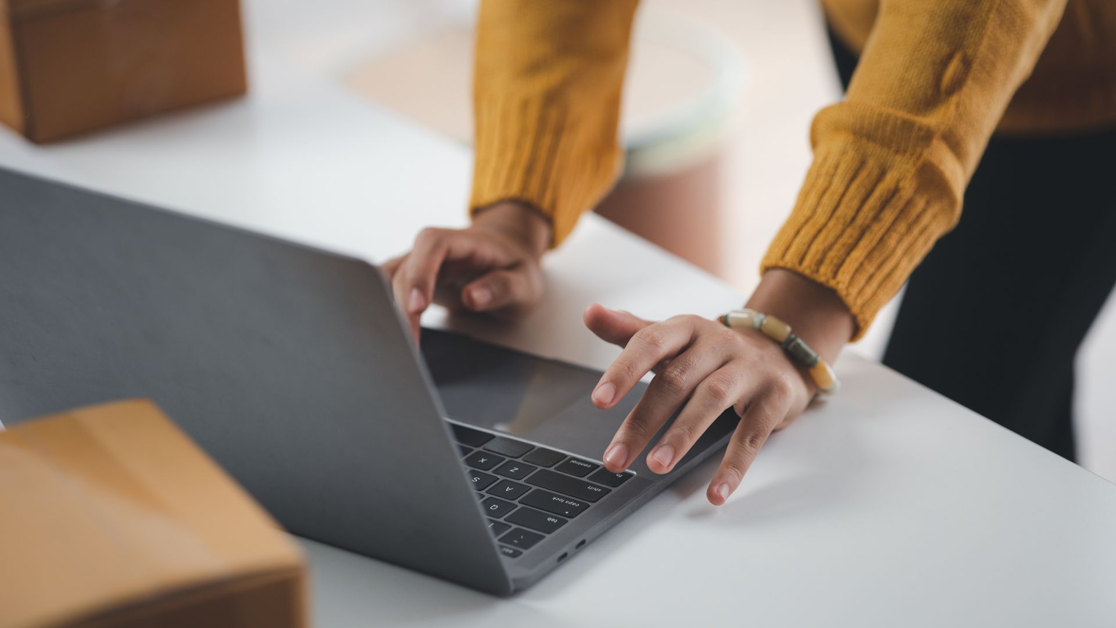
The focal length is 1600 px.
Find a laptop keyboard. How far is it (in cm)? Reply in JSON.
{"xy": [528, 485], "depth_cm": 82.4}
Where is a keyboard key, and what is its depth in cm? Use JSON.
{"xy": [568, 485], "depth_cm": 82.9}
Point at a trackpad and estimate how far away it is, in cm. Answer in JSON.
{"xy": [520, 393], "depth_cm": 91.9}
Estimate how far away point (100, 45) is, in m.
1.215
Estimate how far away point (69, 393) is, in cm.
79.9
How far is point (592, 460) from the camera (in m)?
0.852
